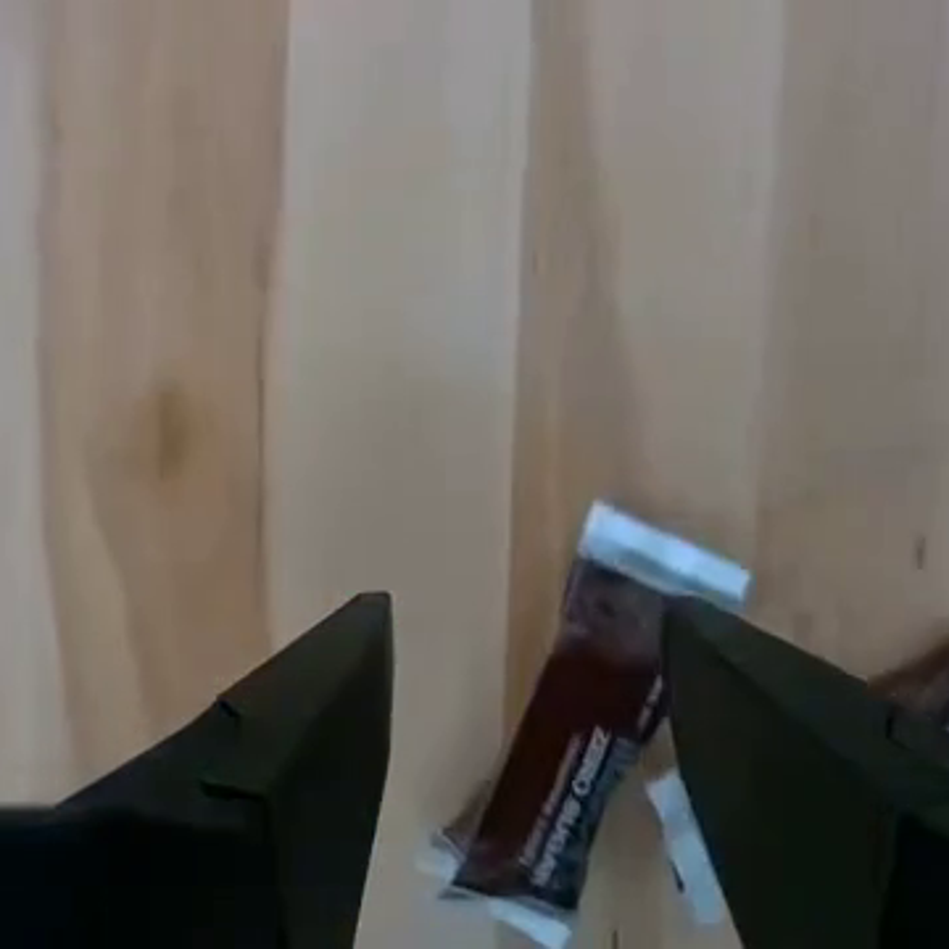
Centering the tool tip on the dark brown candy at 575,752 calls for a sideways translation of 1 cm to the right.
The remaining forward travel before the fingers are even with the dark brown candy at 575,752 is 3 cm.
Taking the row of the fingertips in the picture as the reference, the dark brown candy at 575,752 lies below it.
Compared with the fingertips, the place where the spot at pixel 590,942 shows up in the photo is lower.
